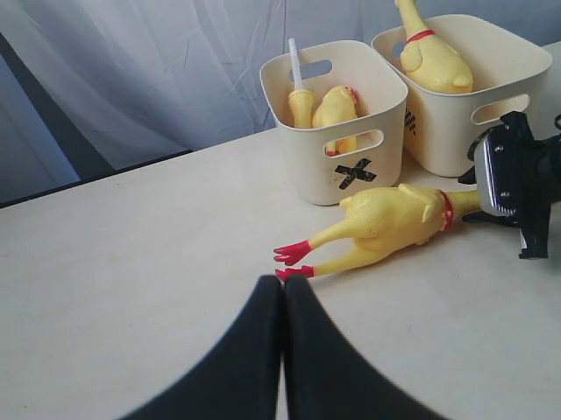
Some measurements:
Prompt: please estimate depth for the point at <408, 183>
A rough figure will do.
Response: The point at <408, 183> sits about 64 cm away.

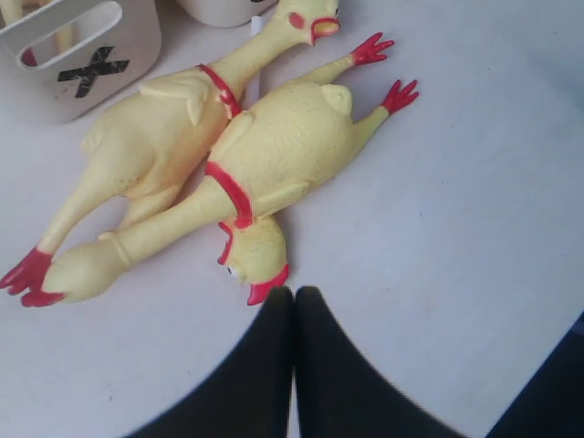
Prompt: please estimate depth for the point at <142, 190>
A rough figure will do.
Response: The point at <142, 190> sits about 35 cm away.

